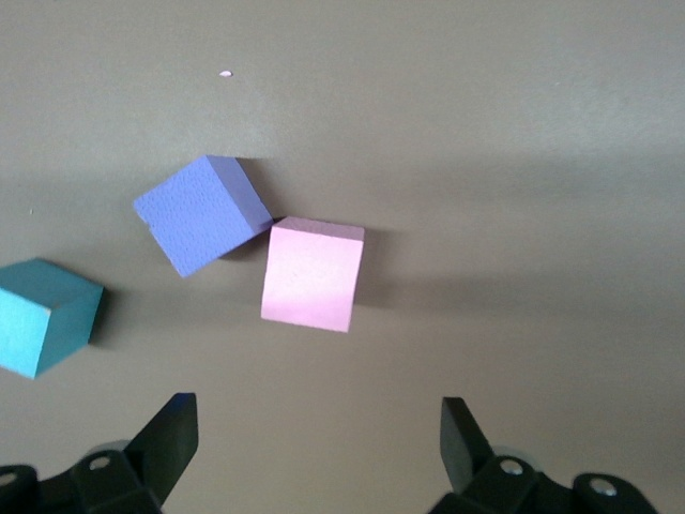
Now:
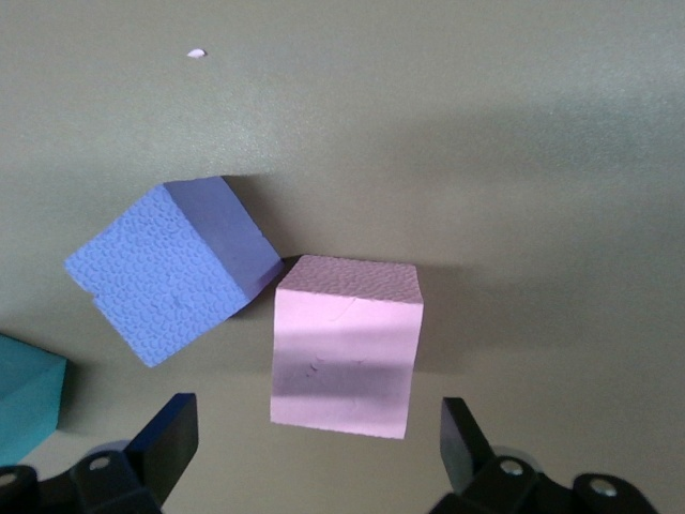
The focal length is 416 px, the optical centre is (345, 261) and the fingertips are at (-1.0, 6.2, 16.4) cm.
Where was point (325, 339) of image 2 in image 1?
[301, 261]
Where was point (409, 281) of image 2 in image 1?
[358, 233]
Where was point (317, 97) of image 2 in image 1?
[305, 109]
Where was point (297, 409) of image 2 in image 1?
[279, 307]
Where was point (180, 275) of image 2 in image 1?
[210, 215]
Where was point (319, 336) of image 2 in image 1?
[297, 259]
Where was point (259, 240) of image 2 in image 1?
[259, 203]
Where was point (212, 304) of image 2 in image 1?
[230, 235]
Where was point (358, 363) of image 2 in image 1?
[320, 278]
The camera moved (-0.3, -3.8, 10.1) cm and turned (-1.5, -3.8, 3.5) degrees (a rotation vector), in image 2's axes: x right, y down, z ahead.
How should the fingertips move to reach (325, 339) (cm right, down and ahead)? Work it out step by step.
In image 1: (301, 261)
Lens distortion: small
Corrected for the turn = (301, 261) rotated by (1.5, 3.8, -3.5) degrees = (328, 252)
Parallax in y = 252 - 339 = -87 px
Pixels from centre = 252 - 261 = -9 px
Depth = (focal length * move down - pixels from centre * move ahead) / parallax = (416 * (-3.8) - (-9) * 10.1) / (-87) = (-1580.8 - (-90.9)) / (-87) = -1489.9 / (-87) = 17.1 cm
Right of the camera = (x - centre x) * depth / focal length = (325 - 345) * 17.1 / 416 = -0.8 cm
Down from the camera = (y - centre y) * depth / focal length = (339 - 261) * 17.1 / 416 = 3.2 cm
From the fingertips = (right, down, depth) - fingertips = (-0.8, 3.2, 17.1) - (-1.0, 6.2, 16.4) = (0.2, -3.0, 0.7) cm
Would closing now pinch that exact spot? no
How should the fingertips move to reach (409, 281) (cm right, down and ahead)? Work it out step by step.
In image 1: (358, 233)
Lens distortion: small
Corrected for the turn = (358, 233) rotated by (1.5, 3.8, -3.5) degrees = (384, 220)
Parallax in y = 220 - 281 = -61 px
Pixels from centre = 220 - 261 = -41 px
Depth = (focal length * move down - pixels from centre * move ahead) / parallax = (416 * (-3.8) - (-41) * 10.1) / (-61) = (-1580.8 - (-414.1)) / (-61) = -1166.7 / (-61) = 19.1 cm
Right of the camera = (x - centre x) * depth / focal length = (409 - 345) * 19.1 / 416 = 2.9 cm
Down from the camera = (y - centre y) * depth / focal length = (281 - 261) * 19.1 / 416 = 0.9 cm
From the fingertips = (right, down, depth) - fingertips = (2.9, 0.9, 19.1) - (-1.0, 6.2, 16.4) = (3.9, -5.3, 2.7) cm
Would closing now pinch that exact spot? no
